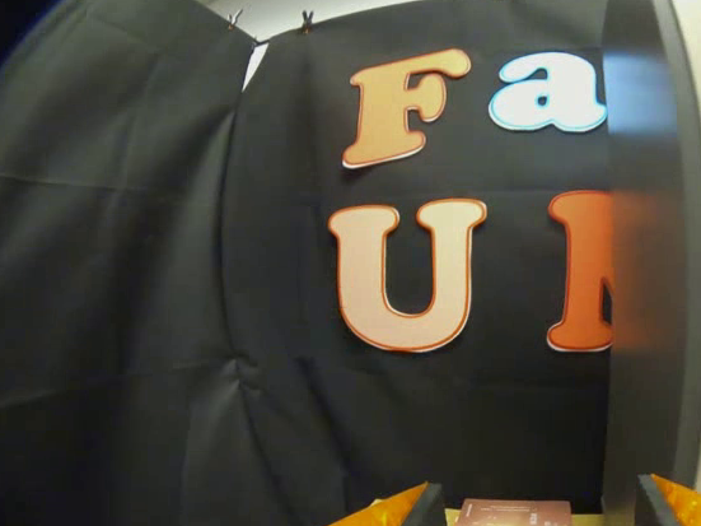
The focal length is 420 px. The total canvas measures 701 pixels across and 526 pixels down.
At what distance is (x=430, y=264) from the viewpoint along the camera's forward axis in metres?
0.776

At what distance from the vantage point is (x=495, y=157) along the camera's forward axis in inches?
29.57

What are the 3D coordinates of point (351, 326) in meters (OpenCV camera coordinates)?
(0.000, 0.143, 0.838)

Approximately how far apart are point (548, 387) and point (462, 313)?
0.224 m

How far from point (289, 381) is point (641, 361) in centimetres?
77.1

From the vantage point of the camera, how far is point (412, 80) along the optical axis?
2.870 feet

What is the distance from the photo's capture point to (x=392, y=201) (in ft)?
2.721

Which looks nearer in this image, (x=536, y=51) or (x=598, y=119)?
(x=598, y=119)

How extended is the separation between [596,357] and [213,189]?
3.023ft

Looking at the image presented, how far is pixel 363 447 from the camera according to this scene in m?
0.822

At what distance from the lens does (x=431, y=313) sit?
2.502 feet

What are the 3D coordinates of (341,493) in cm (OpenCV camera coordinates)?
(-8.4, 62.4, 89.1)

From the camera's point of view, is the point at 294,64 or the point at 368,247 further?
the point at 294,64

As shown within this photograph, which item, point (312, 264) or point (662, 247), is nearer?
point (662, 247)

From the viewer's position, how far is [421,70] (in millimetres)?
865

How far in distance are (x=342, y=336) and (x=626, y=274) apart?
59.9 centimetres

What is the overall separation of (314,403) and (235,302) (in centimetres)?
31.0

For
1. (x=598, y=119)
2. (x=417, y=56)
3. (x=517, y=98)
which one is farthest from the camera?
(x=417, y=56)

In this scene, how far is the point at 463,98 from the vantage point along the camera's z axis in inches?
31.77

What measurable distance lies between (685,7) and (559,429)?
763 millimetres

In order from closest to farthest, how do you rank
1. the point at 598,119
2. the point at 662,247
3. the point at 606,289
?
the point at 662,247
the point at 606,289
the point at 598,119

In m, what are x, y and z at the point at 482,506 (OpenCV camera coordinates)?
(0.167, 0.431, 0.521)

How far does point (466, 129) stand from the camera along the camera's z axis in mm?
790
